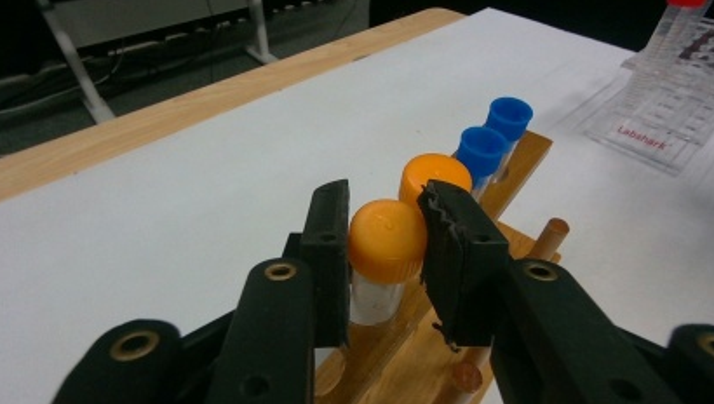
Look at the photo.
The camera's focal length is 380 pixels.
Is the blue caps located at x=495, y=124 or is pixel x=215, y=148 the farther one from the camera?
A) the blue caps located at x=495, y=124
B) pixel x=215, y=148
B) pixel x=215, y=148
Between pixel x=483, y=145 and pixel x=162, y=168, which is at greater depth?
A) pixel x=162, y=168
B) pixel x=483, y=145
A) pixel x=162, y=168
How far does pixel x=643, y=138 lie from the point of view of this shot?
A) 0.188 meters
B) 0.322 meters
C) 0.550 meters
B) 0.322 meters
Depth-wise, pixel x=175, y=228 or pixel x=486, y=286: which comes first?
A) pixel x=486, y=286
B) pixel x=175, y=228
A) pixel x=486, y=286
Let me check the distance from pixel x=269, y=267 to the blue caps located at x=495, y=124.
A) 0.113 meters
B) 0.189 meters
A) 0.113 meters
In this picture, how far from the camera is pixel x=269, y=267?
A) 0.156 meters
B) 0.071 meters
C) 0.340 meters
B) 0.071 meters
